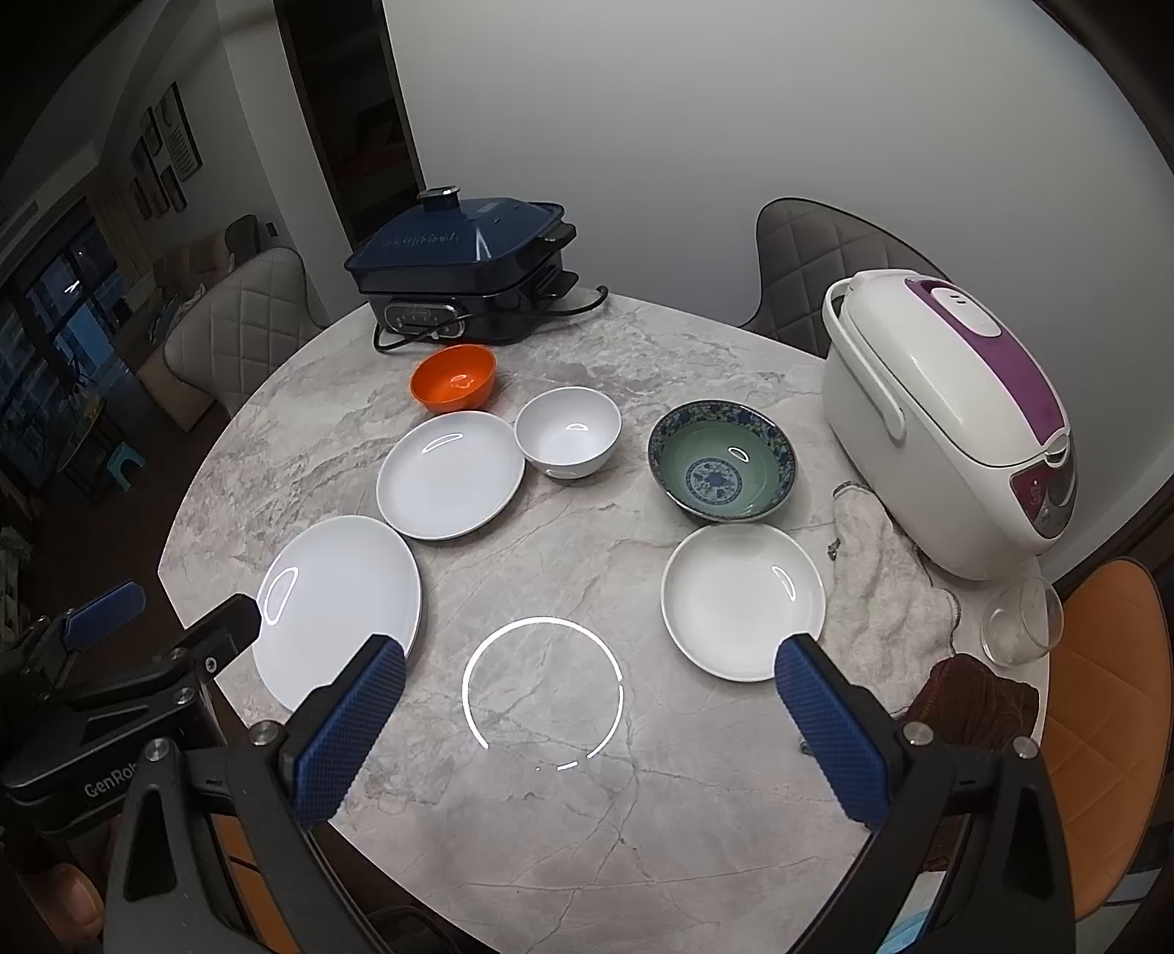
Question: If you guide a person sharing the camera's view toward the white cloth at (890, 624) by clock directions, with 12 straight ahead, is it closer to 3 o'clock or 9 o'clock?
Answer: 3 o'clock

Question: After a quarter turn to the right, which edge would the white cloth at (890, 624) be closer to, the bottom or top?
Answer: bottom

